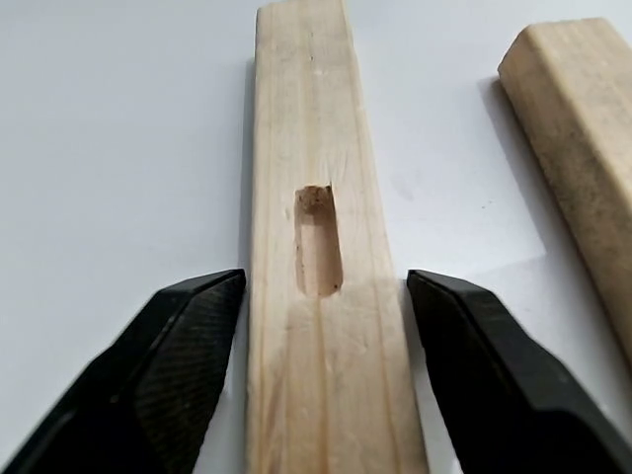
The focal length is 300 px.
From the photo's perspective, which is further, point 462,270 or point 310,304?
point 462,270

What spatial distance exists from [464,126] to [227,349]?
0.124m

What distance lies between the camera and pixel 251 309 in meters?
0.079

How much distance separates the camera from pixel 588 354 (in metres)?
0.089

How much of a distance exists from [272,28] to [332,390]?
137 millimetres

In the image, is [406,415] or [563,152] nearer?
[406,415]

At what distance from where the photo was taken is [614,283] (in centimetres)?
8.9

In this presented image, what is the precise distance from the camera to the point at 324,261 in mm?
89

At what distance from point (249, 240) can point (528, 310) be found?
97 mm

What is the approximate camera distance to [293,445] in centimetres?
6.5

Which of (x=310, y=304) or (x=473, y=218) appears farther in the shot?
(x=473, y=218)

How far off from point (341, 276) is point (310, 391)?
3.0cm

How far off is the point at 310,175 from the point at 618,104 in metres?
0.106

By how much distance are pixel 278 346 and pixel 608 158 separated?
0.366 ft

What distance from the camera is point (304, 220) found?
0.095m

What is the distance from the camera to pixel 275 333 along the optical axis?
0.246ft

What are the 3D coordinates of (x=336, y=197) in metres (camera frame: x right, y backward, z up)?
(0.004, -0.091, 0.018)

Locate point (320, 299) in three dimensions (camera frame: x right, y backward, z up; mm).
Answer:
(-1, -78, -11)

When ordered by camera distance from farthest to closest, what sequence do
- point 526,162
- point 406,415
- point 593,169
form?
1. point 526,162
2. point 593,169
3. point 406,415

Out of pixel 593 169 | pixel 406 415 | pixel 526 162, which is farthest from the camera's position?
pixel 526 162

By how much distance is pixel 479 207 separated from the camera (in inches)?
4.33

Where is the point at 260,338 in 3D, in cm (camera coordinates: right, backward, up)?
(-1.6, -7.5, -2.0)

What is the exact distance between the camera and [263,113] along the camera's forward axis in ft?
0.345
